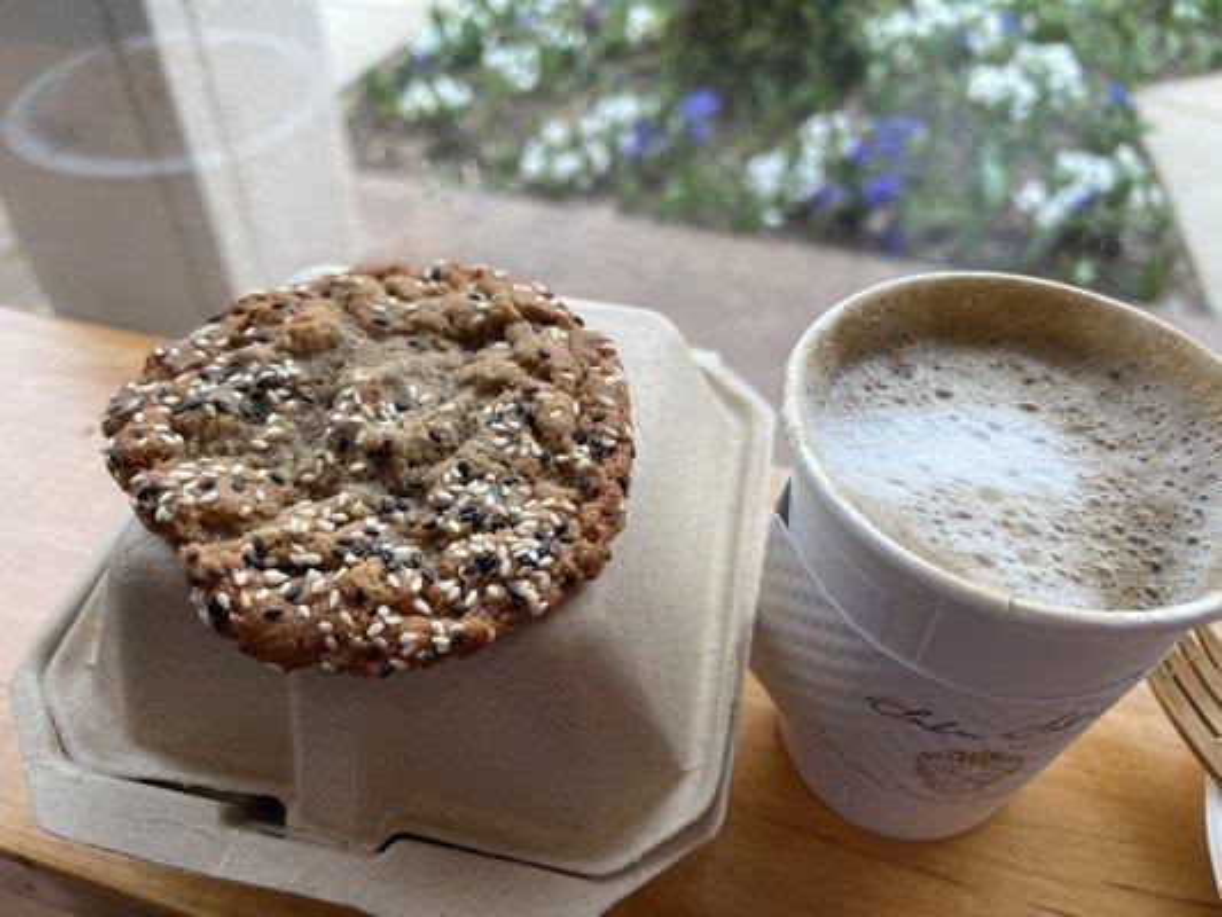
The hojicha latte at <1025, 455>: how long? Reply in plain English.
Around 3.1 inches long.

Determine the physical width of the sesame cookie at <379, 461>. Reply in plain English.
Roughly 3.8 inches.

